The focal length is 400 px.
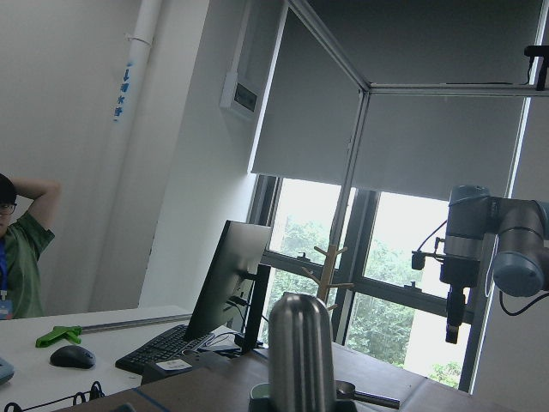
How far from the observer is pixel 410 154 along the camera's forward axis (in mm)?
2743

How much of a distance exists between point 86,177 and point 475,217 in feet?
8.201

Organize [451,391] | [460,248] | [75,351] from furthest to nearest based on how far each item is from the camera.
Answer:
[451,391] → [75,351] → [460,248]

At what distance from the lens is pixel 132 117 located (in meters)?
2.641

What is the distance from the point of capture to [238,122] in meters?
3.050

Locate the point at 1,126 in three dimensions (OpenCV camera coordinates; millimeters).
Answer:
(-1521, -454, 2207)

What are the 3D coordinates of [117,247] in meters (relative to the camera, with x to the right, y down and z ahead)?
(-1.022, 0.256, 2.600)

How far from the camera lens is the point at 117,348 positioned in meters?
1.206

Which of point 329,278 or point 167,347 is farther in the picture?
point 167,347

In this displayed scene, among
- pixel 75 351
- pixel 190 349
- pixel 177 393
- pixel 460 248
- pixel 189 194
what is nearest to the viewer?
pixel 177 393

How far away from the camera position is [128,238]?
8.431ft

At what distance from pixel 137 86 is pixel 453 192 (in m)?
2.292

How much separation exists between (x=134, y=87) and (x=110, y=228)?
3.099ft

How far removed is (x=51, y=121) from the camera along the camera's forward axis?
2.439 meters

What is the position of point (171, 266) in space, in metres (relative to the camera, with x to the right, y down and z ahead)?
(-0.691, 0.390, 2.681)

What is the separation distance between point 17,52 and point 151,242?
1.297 m

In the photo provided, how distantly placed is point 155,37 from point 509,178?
2.444 meters

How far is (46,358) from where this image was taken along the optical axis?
1.036 metres

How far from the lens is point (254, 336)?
124.4 cm

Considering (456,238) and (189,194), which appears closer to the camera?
(456,238)

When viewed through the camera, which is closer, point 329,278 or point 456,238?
point 456,238

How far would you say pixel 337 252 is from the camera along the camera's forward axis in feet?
3.973

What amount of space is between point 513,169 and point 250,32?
79.59 inches
